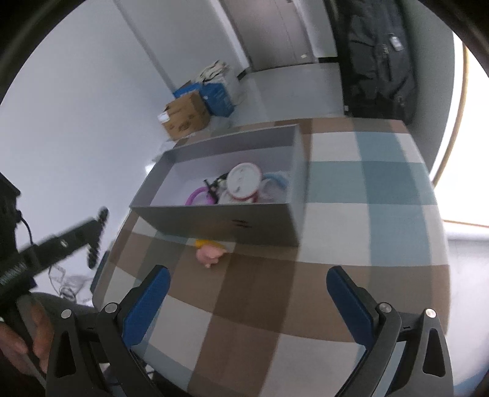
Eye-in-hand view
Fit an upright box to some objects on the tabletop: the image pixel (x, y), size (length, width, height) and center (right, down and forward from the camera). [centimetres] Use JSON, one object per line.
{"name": "pink toy", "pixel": [208, 254], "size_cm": [3.0, 1.5, 2.2], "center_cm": [-3.1, 5.5, 17.1]}

